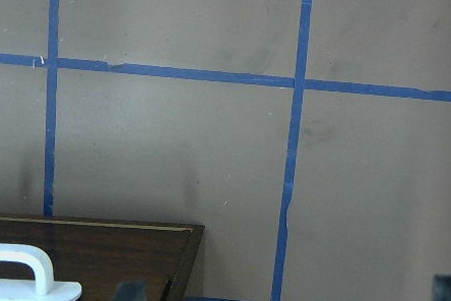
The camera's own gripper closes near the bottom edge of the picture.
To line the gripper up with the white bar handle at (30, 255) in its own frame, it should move 17.8 cm to the left and 6.5 cm down.
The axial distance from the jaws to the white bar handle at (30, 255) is 18.4 cm.
